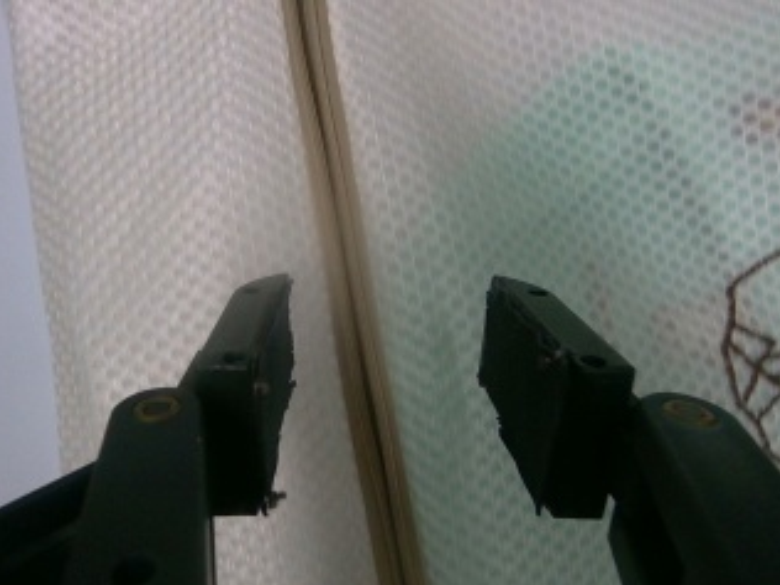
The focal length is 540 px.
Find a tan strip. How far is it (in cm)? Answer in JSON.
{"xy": [366, 388], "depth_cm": 14.5}
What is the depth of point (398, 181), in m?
0.145
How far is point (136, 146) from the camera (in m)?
0.146
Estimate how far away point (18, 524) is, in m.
0.060
